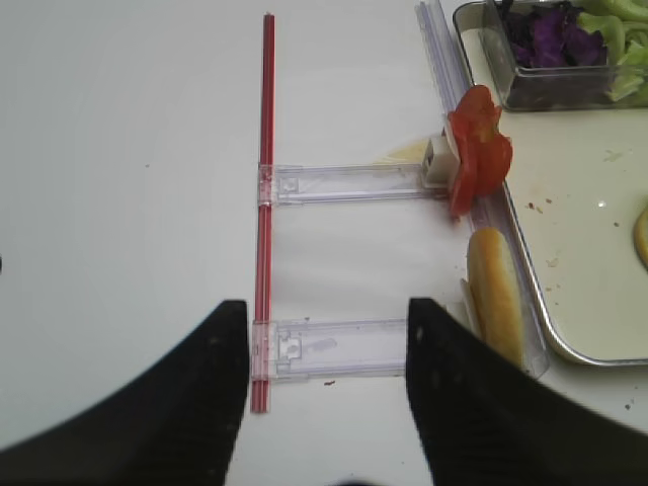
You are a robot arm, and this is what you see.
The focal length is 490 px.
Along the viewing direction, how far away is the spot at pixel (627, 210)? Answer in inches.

15.4 inches

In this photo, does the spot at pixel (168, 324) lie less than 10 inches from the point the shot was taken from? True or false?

false

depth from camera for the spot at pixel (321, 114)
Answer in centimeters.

45.1 centimeters

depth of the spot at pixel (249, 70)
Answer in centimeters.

48.4 centimeters

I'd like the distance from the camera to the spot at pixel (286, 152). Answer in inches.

16.8 inches

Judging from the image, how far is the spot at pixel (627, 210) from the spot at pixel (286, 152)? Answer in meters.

0.276 meters

